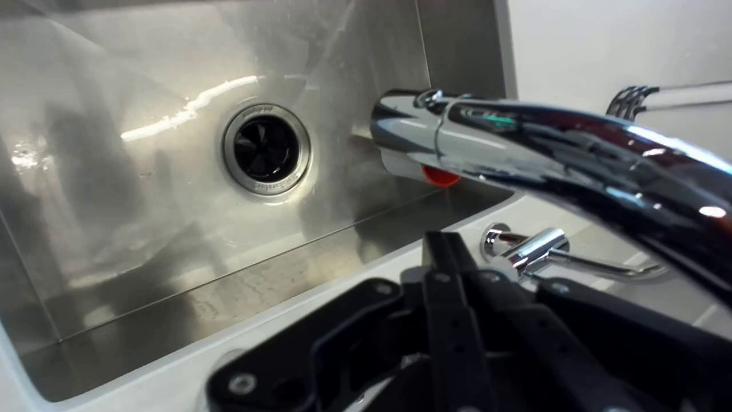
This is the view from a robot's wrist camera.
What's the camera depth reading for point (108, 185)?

About 45.9 centimeters.

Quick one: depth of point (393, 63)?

About 63.5 centimeters.

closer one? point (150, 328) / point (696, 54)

Point (150, 328).

